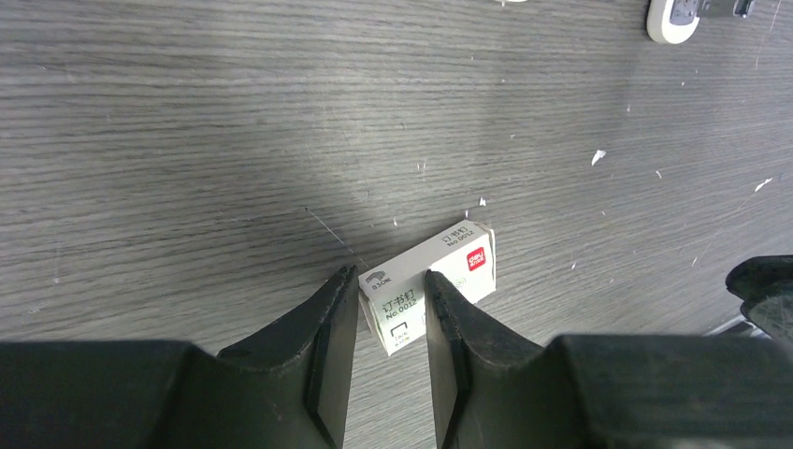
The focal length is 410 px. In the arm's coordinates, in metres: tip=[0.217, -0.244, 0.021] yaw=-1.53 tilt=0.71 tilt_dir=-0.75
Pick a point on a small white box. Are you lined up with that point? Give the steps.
Small white box: at (458, 253)
Spot straight below the gripper: (389, 275)
Error right in the picture ~ 0.027 m
Error up in the picture ~ 0.005 m
Picture right, in the arm's axes = (cos(yaw), sin(yaw)) = (cos(-1.53), sin(-1.53)) = (0.041, -0.999)
Picture up, in the arm's axes = (-sin(yaw), cos(yaw)) = (0.999, 0.041)
Move = error right * picture right + error up * picture up = 0.027 * (0.041, -0.999) + 0.005 * (0.999, 0.041) = (0.006, -0.027) m
Goal = tip + move = (0.217, -0.244) + (0.006, -0.027) = (0.223, -0.271) m
Length of the move = sqrt(0.006**2 + (-0.027)**2) = 0.028 m
Lined up (within 0.02 m)? 0.028 >= 0.02, so no
